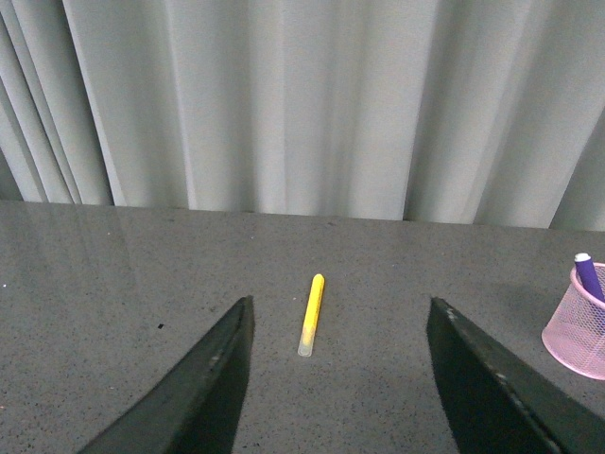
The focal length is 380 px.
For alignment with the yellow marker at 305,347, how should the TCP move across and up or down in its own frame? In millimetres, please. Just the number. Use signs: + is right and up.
(-5, -252)
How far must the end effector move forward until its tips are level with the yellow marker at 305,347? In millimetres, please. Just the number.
223
